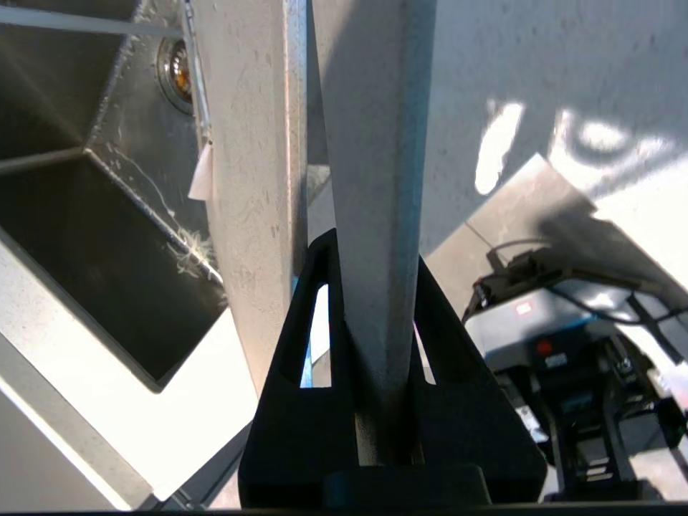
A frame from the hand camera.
- From where the camera stands, is the surface at (542,94) or the surface at (171,424) closer?
- the surface at (542,94)
- Tell me how far into the scene the surface at (170,348) sits, measured from the camera. Use cm.
- 61.3 cm
- depth from camera for the surface at (102,228)
Use cm.
- 67.0 cm
